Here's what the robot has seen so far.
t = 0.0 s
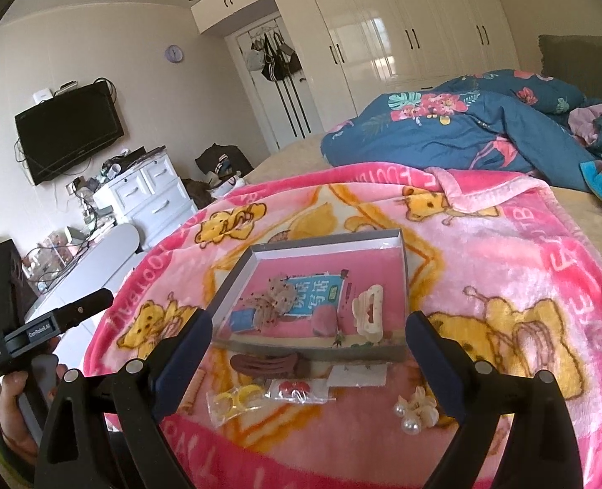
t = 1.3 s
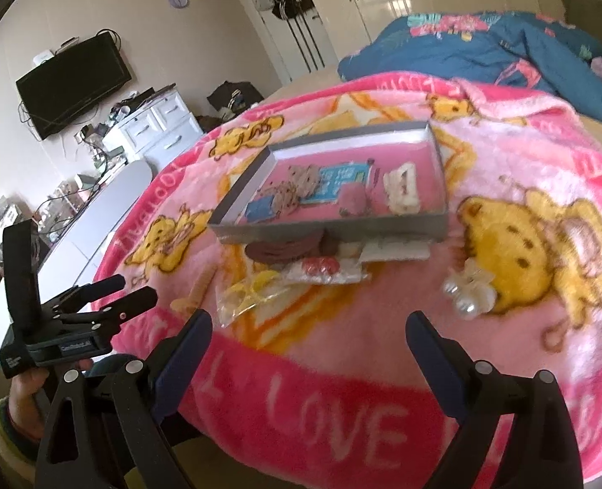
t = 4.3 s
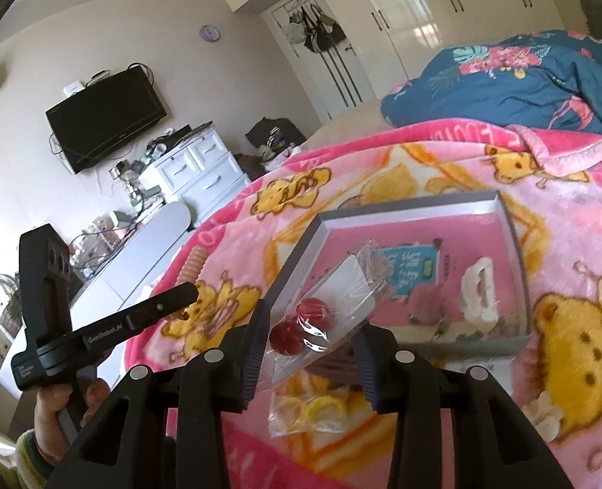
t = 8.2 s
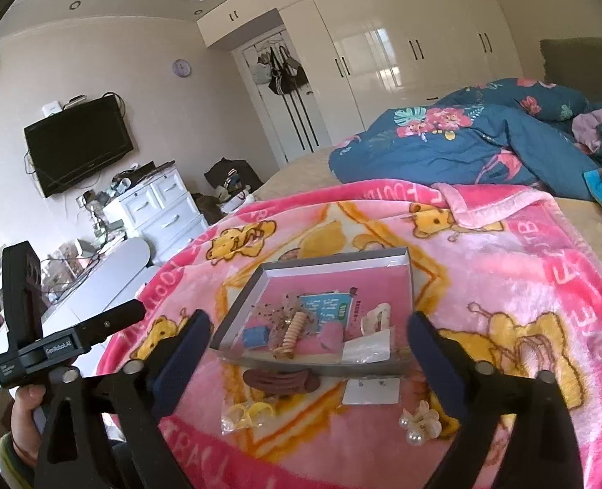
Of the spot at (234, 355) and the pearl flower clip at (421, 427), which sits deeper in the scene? the spot at (234, 355)
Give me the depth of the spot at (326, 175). around 44.8 in
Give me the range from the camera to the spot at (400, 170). around 23.4 in
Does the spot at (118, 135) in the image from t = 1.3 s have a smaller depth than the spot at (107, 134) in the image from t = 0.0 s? yes
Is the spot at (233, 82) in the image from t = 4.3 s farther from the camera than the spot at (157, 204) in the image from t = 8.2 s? yes
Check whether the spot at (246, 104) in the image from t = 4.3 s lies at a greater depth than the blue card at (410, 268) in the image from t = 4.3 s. yes
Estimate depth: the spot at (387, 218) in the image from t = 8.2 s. around 21.8 in
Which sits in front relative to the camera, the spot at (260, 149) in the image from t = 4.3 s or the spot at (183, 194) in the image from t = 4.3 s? the spot at (183, 194) in the image from t = 4.3 s
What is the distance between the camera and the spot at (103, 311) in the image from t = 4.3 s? around 34.9 in
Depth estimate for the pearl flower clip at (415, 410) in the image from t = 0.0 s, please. around 7.2 in
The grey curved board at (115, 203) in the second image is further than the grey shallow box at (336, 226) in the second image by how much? around 30.5 in
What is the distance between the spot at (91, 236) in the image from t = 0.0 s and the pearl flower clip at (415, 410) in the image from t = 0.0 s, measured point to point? around 62.1 in
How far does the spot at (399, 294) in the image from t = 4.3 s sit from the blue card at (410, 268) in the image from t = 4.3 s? around 1.5 in
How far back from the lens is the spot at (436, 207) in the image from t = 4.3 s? around 13.3 in
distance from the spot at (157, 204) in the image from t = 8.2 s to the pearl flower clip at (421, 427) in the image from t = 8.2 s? around 66.4 in
